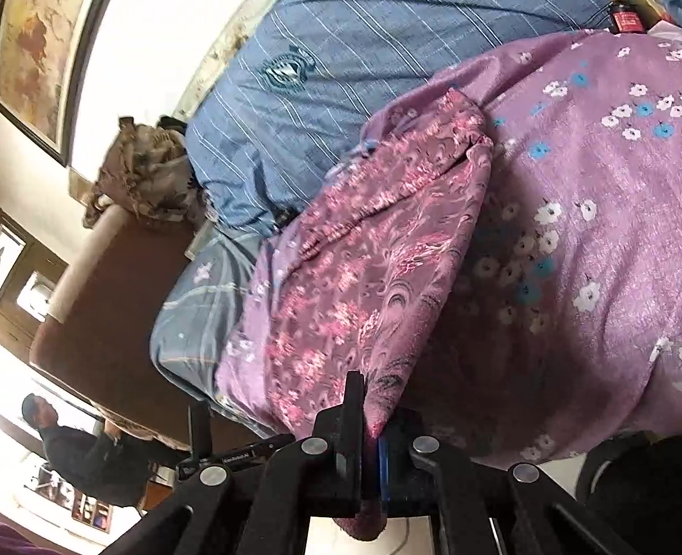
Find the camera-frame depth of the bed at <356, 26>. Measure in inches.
20 inches
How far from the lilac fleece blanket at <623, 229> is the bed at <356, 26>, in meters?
0.59 meters
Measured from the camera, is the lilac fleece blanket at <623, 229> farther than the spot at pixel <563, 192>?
no
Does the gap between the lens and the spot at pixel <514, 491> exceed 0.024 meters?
yes
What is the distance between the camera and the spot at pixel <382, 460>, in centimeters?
8 centimeters
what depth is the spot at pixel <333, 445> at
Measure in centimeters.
8 centimeters
